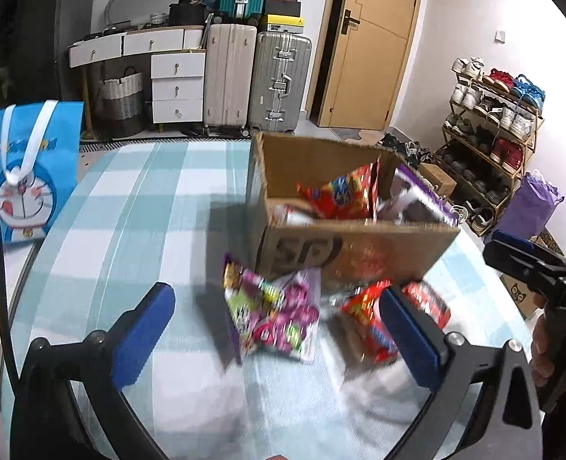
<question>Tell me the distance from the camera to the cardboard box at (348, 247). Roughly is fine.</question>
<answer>243 mm from the camera.</answer>
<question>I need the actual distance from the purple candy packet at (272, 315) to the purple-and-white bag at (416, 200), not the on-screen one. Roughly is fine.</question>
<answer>Roughly 215 mm in a straight line.</answer>
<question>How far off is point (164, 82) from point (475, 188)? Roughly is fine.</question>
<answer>Straight line: 2670 mm.</answer>
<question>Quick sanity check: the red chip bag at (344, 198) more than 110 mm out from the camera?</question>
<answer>Yep</answer>
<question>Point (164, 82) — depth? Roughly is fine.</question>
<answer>It's 1417 mm away.</answer>
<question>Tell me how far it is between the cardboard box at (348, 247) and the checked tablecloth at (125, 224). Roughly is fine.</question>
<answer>336 mm or so.</answer>
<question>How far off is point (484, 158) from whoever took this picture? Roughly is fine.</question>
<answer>About 1497 mm.</answer>
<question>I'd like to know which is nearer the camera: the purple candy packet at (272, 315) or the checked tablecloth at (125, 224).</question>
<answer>The purple candy packet is in front.</answer>
